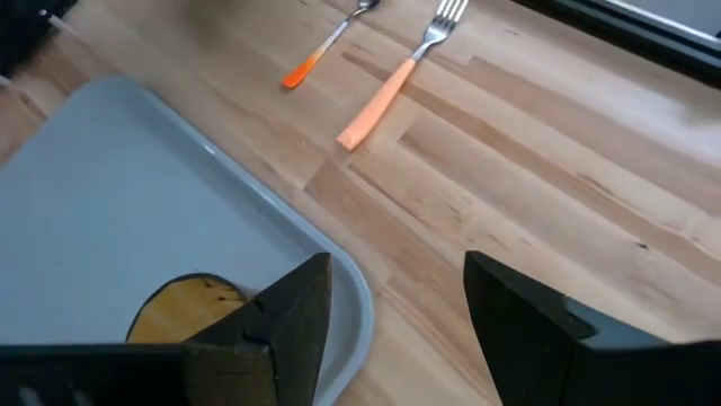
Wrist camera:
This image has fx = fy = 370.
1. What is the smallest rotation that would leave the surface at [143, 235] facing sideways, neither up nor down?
Roughly 89°
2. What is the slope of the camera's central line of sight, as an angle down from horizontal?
Roughly 68°
